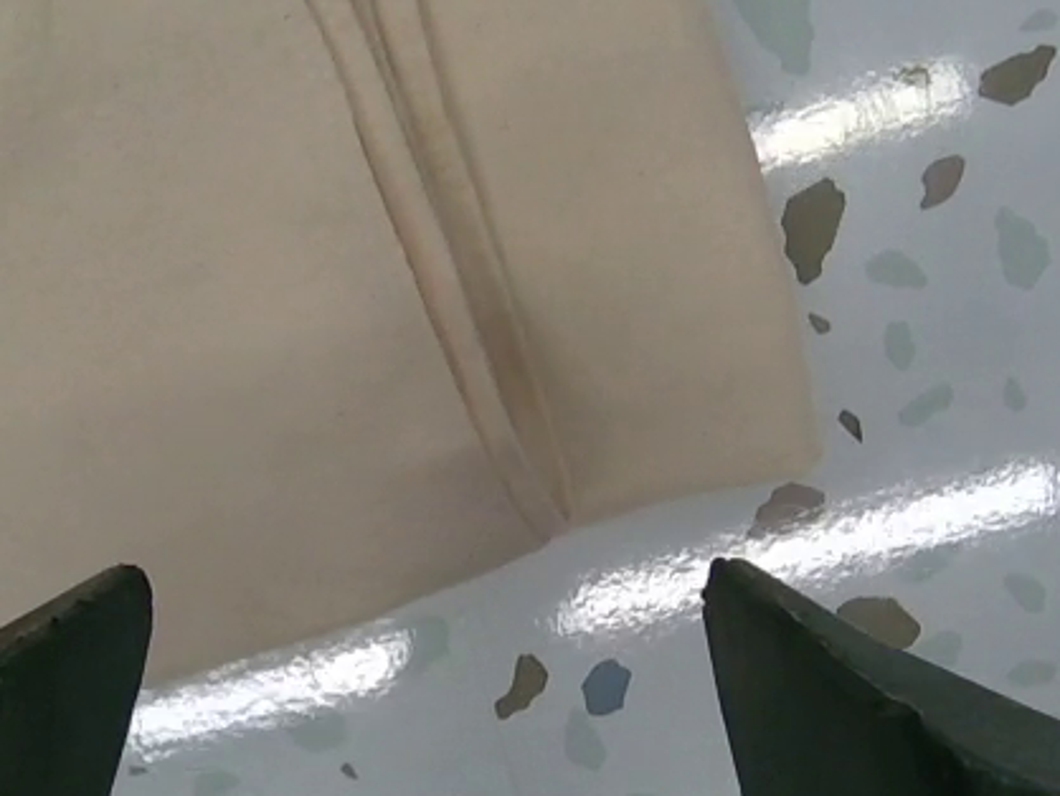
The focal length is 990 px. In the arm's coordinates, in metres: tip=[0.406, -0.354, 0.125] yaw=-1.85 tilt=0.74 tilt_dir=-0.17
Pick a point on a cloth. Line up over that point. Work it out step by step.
Cloth: pixel (232, 196)
Going straight down, the gripper lands at: (468, 499)
Offset right in the picture ≈ -0.052 m
Offset up in the picture ≈ 0.064 m
Picture right, in the arm's axes = (cos(yaw), sin(yaw)) = (cos(-1.85), sin(-1.85)) = (-0.276, -0.961)
Picture up, in the arm's axes = (-sin(yaw), cos(yaw)) = (0.961, -0.276)
Move = offset right × picture right + offset up × picture up = -0.052 × (-0.276, -0.961) + 0.064 × (0.961, -0.276) = (0.076, 0.032) m
Target = tip + move = (0.406, -0.354) + (0.076, 0.032) = (0.482, -0.322) m
Length of the move = √(0.076² + 0.032²) = 0.082 m
Lined up before the move (within 0.02 m)? 0.082 ≥ 0.02, so no
